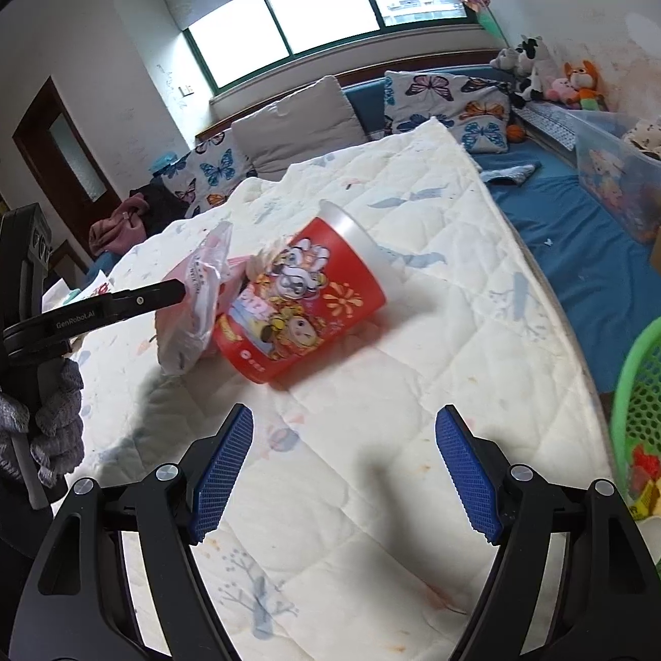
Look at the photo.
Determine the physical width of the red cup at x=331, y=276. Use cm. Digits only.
6.2
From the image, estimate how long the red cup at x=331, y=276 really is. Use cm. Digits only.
11.6
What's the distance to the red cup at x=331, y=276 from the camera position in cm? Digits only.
18.2
